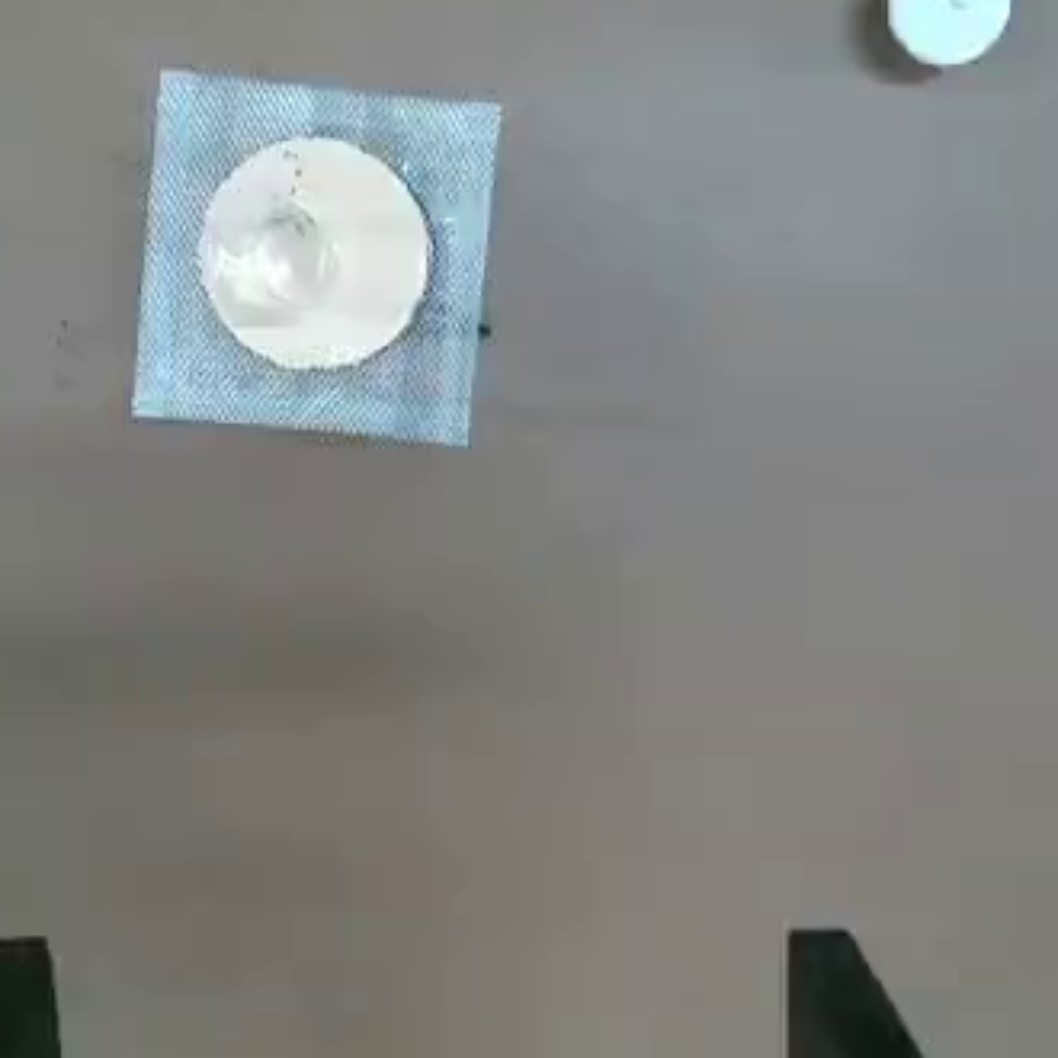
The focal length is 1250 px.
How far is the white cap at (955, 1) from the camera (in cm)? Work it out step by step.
Actual size: about 5.0 cm
Edge pixels: (889, 1), (1011, 1)
Size in pixels = 1011 - 889 = 122 px
Distance = focal length * actual size / size in pixels = 1250 * 5.0 / 122 = 51.2 cm
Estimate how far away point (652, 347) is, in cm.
58.5
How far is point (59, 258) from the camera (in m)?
0.583
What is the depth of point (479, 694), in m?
0.614
